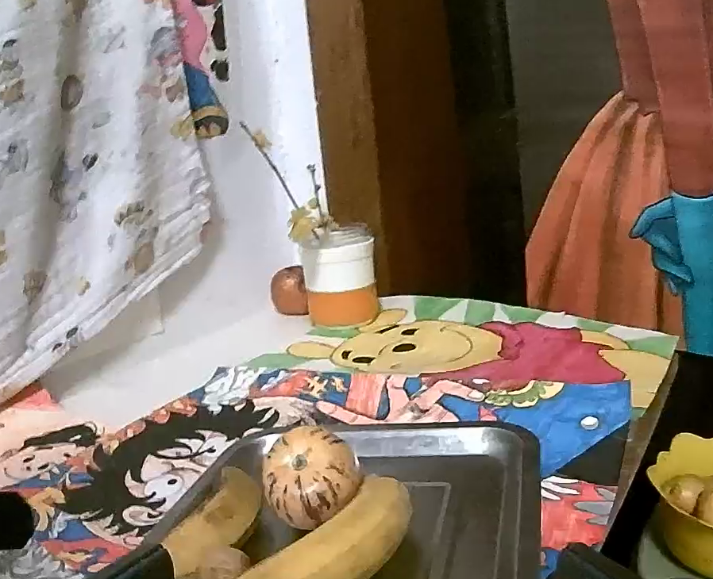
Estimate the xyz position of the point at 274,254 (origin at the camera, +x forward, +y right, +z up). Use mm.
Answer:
(769, -106, 47)

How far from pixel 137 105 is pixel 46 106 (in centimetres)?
10.5

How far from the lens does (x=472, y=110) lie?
2.717ft

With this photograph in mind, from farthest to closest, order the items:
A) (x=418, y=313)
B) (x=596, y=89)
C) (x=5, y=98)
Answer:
(x=596, y=89) > (x=418, y=313) > (x=5, y=98)

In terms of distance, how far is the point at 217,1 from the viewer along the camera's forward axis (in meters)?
0.660

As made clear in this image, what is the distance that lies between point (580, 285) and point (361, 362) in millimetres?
405

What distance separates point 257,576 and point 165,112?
1.672 feet

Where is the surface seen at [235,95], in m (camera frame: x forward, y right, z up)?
(0.701, -0.147, 0.245)

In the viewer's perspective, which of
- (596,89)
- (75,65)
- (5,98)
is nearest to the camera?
(5,98)

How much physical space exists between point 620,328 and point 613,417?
0.253m

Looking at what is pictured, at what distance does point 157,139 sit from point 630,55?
1.892 feet

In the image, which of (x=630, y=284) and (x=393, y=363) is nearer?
(x=393, y=363)

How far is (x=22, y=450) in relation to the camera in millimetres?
430

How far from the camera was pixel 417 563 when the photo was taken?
25.8 centimetres

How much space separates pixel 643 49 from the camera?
65.7 centimetres

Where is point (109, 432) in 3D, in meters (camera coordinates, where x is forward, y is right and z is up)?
(0.450, -0.205, -0.111)

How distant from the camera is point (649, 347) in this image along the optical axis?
509 millimetres

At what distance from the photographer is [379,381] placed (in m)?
0.442

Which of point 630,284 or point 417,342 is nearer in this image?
point 417,342

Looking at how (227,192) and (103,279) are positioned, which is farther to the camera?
(227,192)

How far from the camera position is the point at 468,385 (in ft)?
1.327

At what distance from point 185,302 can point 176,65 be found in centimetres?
27.0

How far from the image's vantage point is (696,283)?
0.685 m
